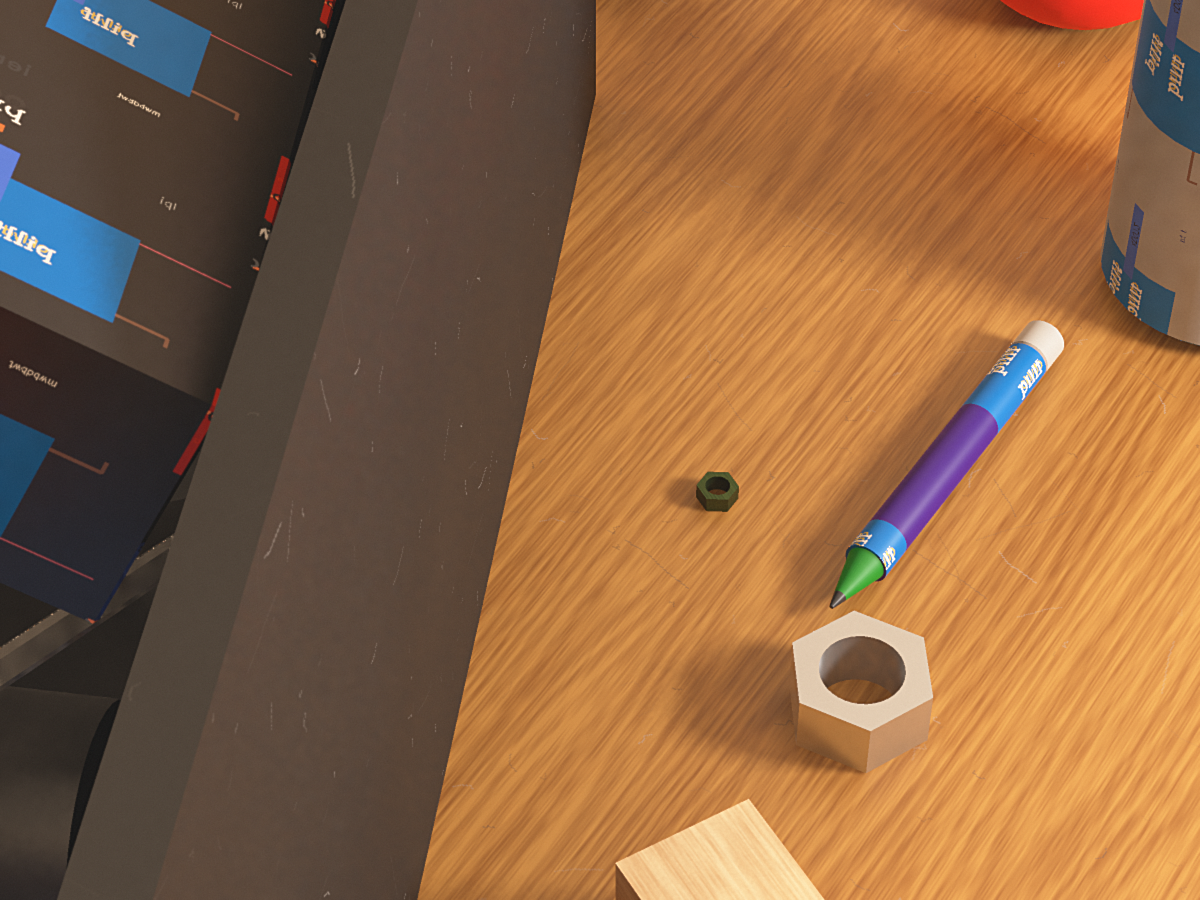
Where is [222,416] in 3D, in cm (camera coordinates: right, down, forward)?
(-6.2, -0.6, 48.5)

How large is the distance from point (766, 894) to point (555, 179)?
0.243m

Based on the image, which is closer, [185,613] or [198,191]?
[185,613]

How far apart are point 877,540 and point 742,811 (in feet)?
0.380

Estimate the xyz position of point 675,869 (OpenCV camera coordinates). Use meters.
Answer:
(0.016, 0.091, 0.638)

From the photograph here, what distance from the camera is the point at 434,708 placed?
0.678 metres

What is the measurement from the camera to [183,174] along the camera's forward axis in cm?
54.9

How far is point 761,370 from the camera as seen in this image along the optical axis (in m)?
0.800

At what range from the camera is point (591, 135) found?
2.839ft

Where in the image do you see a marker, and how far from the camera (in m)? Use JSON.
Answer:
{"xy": [948, 459], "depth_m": 0.761}

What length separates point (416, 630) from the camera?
63.9 cm

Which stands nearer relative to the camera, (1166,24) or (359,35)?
(359,35)

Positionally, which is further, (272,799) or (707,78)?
(707,78)

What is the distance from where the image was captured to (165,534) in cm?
68.8

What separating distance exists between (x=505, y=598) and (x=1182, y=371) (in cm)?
19.9

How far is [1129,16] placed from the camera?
0.873m

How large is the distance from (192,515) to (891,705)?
0.889 feet

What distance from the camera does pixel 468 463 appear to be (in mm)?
692
